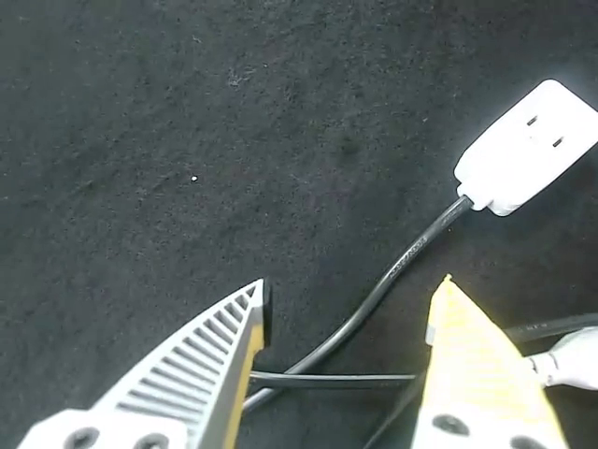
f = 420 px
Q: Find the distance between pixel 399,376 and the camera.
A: Roughly 15.5 cm from the viewpoint.
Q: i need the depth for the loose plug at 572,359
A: 14.2 cm, roughly.
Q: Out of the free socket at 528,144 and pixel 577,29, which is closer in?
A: The free socket at 528,144.
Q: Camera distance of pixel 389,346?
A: The depth is 15.9 cm.
